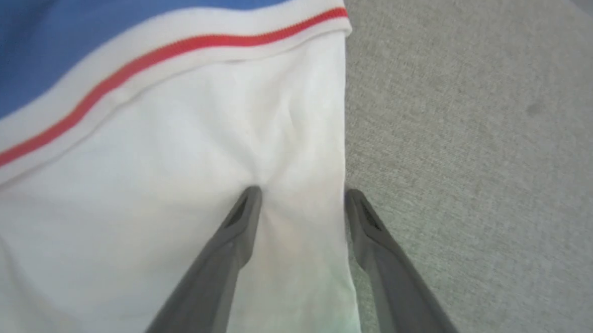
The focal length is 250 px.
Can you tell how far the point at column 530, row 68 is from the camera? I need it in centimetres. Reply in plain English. I'd say 12.1cm.
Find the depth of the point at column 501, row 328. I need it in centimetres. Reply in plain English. Depth: 10.7cm.
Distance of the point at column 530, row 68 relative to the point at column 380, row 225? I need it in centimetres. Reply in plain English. It comes to 11.7cm.
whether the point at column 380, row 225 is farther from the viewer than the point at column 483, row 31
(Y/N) N
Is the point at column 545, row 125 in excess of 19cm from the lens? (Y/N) N
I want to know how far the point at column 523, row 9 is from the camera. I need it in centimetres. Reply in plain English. 12.6cm.
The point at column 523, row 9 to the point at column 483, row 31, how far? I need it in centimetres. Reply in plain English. I'd say 3.6cm.
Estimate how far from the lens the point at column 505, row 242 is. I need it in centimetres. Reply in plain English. Approximately 10.9cm.
